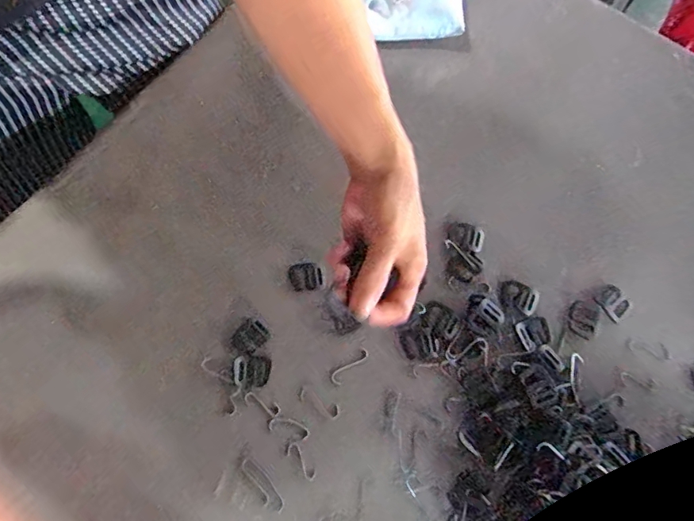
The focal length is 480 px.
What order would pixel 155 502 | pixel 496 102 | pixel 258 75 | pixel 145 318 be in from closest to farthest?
pixel 155 502 < pixel 145 318 < pixel 258 75 < pixel 496 102

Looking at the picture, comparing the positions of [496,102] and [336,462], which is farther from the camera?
[496,102]

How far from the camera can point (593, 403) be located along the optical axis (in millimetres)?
425

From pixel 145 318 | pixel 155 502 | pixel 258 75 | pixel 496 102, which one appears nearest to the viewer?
pixel 155 502

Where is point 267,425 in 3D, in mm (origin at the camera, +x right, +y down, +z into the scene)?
(-66, 136, 390)

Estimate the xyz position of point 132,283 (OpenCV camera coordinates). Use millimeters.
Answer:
(-194, 21, 415)

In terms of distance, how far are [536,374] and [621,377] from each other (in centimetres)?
7.4

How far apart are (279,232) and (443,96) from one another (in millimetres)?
255

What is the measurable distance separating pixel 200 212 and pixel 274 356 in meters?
0.157

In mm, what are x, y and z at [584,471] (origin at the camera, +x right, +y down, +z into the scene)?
(182, 163, 391)

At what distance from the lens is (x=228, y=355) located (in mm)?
402

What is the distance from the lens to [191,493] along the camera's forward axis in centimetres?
37.0

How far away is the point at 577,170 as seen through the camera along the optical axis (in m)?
0.531

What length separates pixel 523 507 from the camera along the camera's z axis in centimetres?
38.3

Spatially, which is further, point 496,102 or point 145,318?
point 496,102

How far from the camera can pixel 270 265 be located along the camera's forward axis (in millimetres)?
439

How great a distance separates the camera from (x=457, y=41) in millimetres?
524

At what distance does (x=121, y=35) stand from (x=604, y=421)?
54.2 centimetres

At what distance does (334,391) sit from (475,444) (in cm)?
12.1

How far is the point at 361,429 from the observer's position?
400 mm

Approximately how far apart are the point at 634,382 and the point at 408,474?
21.2 centimetres

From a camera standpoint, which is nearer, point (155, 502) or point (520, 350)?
point (155, 502)

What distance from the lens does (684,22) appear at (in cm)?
83.4
